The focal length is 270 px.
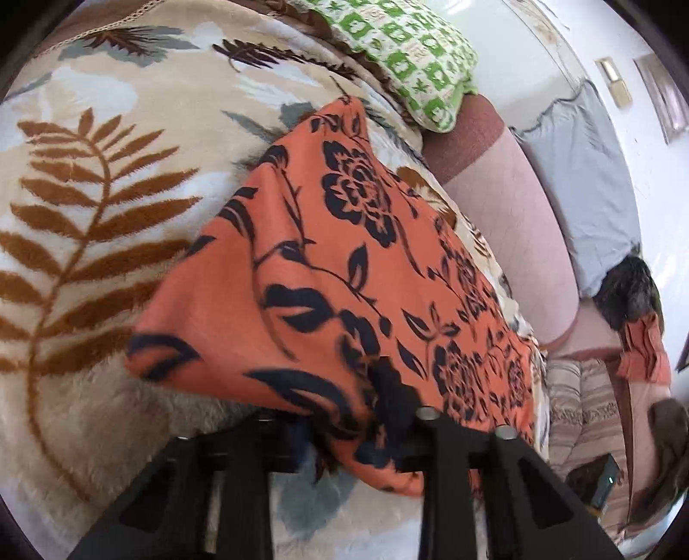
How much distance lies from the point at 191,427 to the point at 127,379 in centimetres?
2.9

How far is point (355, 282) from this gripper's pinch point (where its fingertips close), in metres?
0.043

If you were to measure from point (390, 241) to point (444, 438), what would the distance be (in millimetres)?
129

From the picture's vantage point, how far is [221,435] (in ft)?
0.233

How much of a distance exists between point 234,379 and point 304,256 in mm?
59

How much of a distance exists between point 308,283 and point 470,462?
0.279 ft

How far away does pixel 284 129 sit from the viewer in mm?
170

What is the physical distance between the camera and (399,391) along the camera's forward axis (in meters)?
0.092

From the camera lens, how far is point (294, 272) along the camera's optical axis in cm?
9.3

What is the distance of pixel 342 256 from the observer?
0.435ft

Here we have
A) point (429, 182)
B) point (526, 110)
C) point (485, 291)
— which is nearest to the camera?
point (485, 291)

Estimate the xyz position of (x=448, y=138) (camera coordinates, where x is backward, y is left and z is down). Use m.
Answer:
(-0.413, -0.202, -0.304)

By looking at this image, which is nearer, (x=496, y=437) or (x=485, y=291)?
(x=496, y=437)

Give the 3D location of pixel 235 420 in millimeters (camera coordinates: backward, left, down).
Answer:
(-89, 42, 49)

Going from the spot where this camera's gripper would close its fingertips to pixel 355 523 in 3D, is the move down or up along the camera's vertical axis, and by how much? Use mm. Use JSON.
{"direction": "down", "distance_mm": 87}

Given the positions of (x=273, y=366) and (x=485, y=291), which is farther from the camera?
(x=485, y=291)

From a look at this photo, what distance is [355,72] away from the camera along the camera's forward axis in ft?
0.894

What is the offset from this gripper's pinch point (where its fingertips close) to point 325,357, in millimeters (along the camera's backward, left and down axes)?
(42, 6, -14)

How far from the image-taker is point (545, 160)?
447mm

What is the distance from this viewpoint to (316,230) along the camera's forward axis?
125 millimetres

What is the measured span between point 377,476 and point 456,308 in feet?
0.546

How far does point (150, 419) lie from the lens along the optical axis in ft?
0.213

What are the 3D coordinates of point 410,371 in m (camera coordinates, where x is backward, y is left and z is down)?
(-0.139, -0.037, 0.042)

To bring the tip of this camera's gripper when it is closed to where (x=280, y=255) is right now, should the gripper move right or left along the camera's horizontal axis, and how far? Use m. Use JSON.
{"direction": "left", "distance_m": 0.022}

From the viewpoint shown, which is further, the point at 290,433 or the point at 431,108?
the point at 431,108

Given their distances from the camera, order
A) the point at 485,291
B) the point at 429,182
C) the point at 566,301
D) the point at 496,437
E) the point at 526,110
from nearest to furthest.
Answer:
the point at 496,437
the point at 485,291
the point at 429,182
the point at 526,110
the point at 566,301

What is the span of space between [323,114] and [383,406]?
0.181 m
